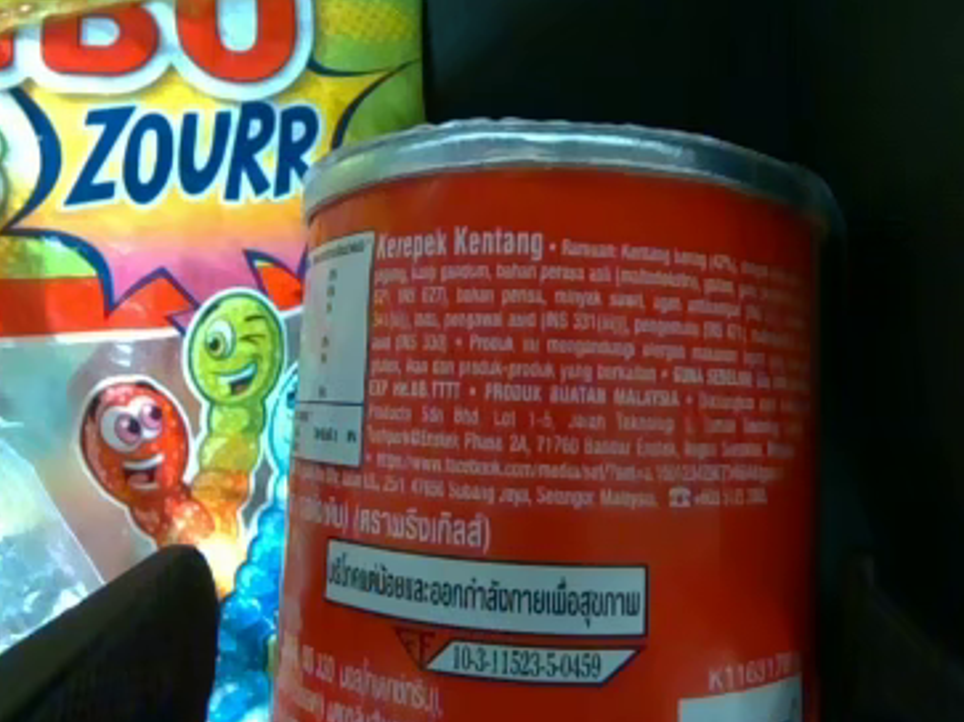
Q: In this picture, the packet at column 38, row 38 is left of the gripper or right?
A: left
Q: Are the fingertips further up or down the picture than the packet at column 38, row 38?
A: down
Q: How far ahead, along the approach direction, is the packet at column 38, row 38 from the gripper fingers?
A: approximately 56 mm
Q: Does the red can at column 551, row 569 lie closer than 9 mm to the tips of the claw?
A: no
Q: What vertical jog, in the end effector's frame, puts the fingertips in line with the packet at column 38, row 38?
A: up by 54 mm
